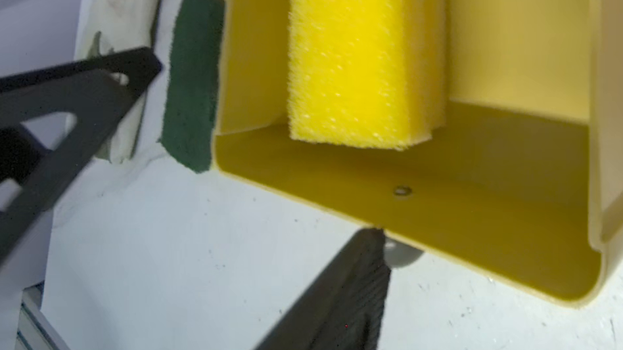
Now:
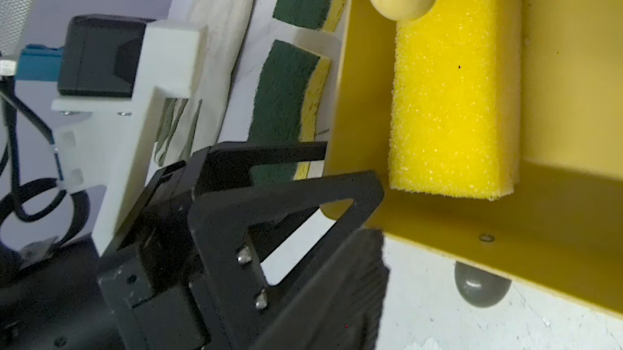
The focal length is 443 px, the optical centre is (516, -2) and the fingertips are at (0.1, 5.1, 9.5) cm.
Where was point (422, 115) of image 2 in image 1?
[321, 53]
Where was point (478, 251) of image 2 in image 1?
[388, 212]
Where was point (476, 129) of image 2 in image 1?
[379, 67]
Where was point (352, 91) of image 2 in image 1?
[245, 31]
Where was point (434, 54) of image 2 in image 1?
out of view
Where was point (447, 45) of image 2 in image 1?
out of view
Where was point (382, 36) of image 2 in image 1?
out of view
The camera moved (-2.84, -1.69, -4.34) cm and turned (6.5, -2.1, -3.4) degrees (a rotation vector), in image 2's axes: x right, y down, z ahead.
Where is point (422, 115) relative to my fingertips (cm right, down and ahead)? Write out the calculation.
Same point in image 1: (321, 53)
Lens distortion: small
With the camera's turn undone = (321, 53) rotated by (-6.5, 2.1, 3.4) degrees = (332, 92)
Shift in x = 332 − 422 = -90 px
Pixels from centre = 332 − 516 = -184 px
Depth = (focal length × move right − pixels from centre × move ahead) / shift = (443 × (-2.84) − (-184) × (-4.34)) / (-90) = (-1258.12 − 798.56) / (-90) = -2056.68 / (-90) = 22.9 cm
Right of the camera ≈ -4.8 cm
Down from the camera ≈ 5.6 cm
From the fingertips = (right, down, depth) − fingertips = (-4.8, 5.6, 22.9) − (0.1, 5.1, 9.5) = (-4.9, 0.5, 13.4) cm
Between the fingers? no
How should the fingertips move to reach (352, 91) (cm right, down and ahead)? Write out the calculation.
Same point in image 1: (245, 31)
Lens distortion: small
With the camera's turn undone = (245, 31) rotated by (-6.5, 2.1, 3.4) degrees = (261, 65)
Shift in x = 261 − 352 = -91 px
Pixels from centre = 261 − 516 = -255 px
Depth = (focal length × move right − pixels from centre × move ahead) / shift = (443 × (-2.84) − (-255) × (-4.34)) / (-91) = (-1258.12 − 1106.7) / (-91) = -2364.82 / (-91) = 26.0 cm
Right of the camera ≈ -9.6 cm
Down from the camera ≈ 5.1 cm
From the fingertips = (right, down, depth) − fingertips = (-9.6, 5.1, 26.0) − (0.1, 5.1, 9.5) = (-9.7, 0.0, 16.5) cm
Between the fingers? no
